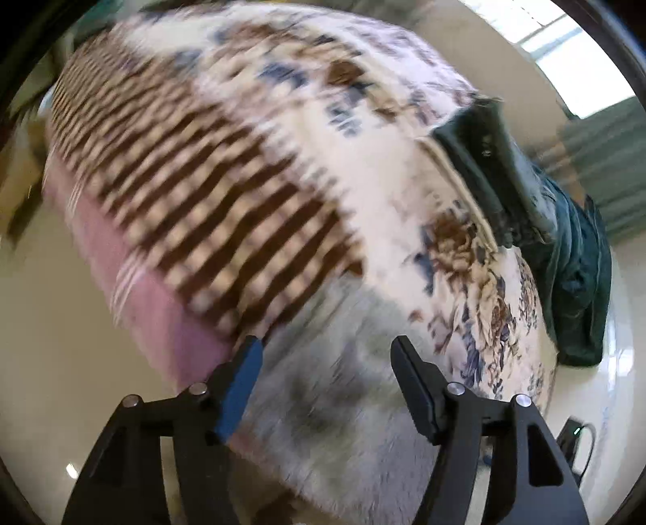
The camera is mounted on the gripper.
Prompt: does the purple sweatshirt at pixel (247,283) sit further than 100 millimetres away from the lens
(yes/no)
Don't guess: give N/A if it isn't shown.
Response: N/A

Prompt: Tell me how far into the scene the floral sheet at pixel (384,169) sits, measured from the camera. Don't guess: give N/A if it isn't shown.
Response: 373 millimetres

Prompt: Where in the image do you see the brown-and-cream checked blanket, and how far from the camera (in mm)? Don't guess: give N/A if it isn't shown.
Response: (194,186), 229 millimetres

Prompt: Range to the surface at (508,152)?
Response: 332 millimetres

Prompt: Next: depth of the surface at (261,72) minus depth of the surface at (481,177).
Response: -101 millimetres

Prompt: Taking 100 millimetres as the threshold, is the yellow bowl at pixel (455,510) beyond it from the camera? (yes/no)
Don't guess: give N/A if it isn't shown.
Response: N/A

